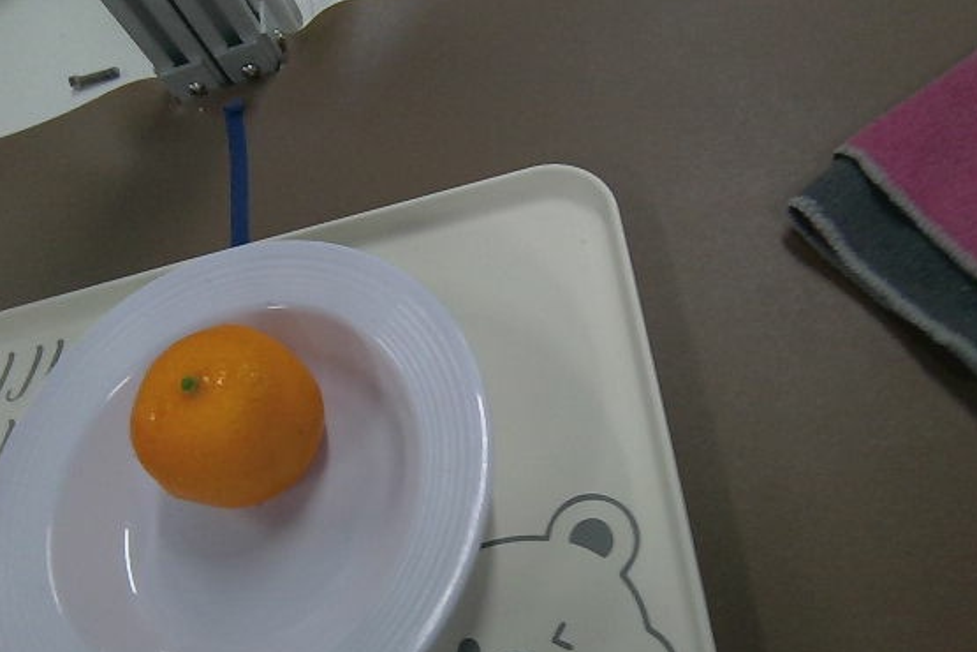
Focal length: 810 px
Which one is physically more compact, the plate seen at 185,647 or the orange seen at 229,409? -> The orange
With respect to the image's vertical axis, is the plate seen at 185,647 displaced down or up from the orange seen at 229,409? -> Down
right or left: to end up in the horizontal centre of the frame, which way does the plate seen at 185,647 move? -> Right
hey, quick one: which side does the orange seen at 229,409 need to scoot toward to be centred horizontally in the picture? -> Right
